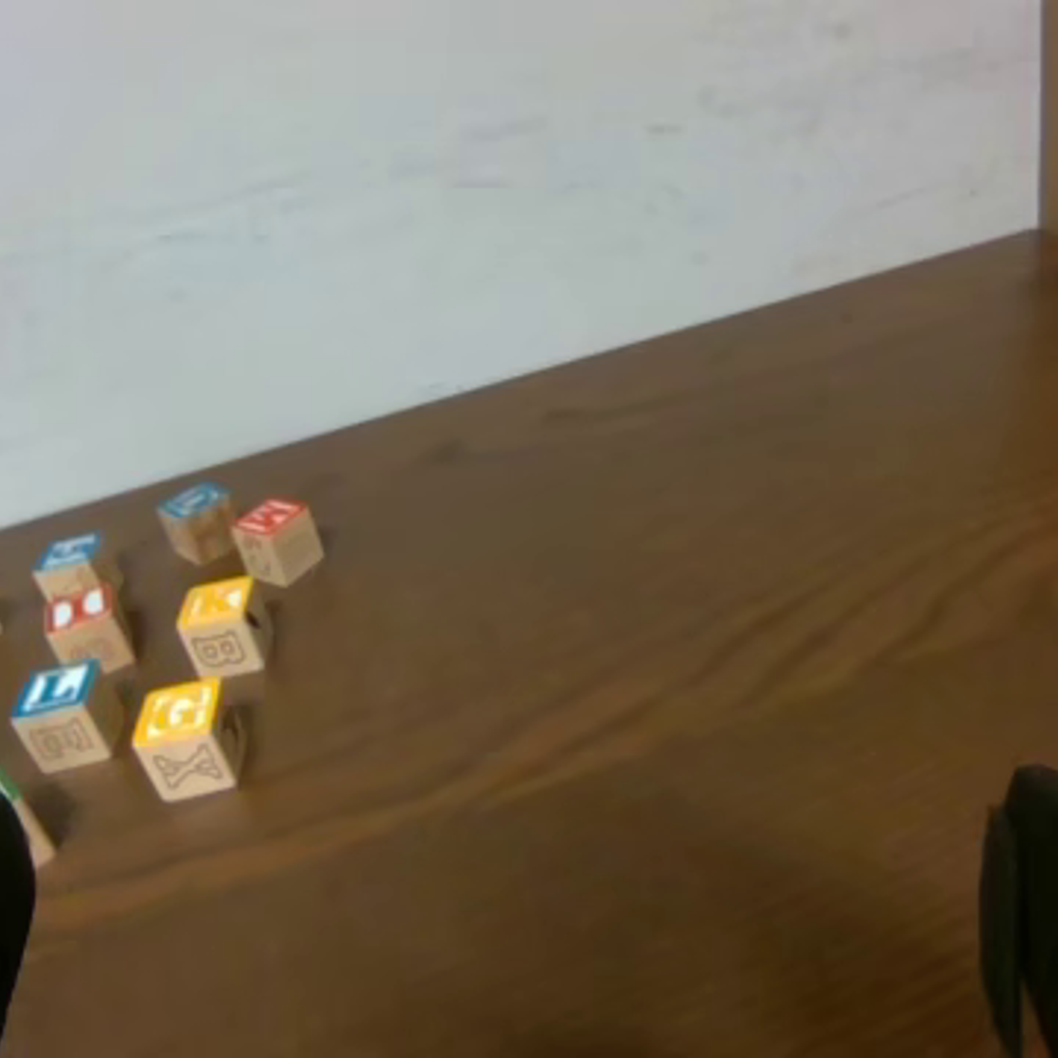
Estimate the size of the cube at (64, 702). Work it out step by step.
Actual size ≈ 4.0 cm
Edges: (56, 668), (80, 765)
Size in pixels = √((80 − 56)² + (765 − 668)²) = 100 px
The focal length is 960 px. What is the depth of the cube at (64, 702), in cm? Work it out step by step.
Distance = focal length × actual size / size in pixels = 960 × 4.0 / 100 = 38.4 cm
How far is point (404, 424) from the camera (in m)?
0.611
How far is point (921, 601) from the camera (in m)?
0.368
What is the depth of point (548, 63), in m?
0.552
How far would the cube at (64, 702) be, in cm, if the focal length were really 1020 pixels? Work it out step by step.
Distance = focal length × actual size / size in pixels = 1020 × 4.0 / 100 = 40.8 cm
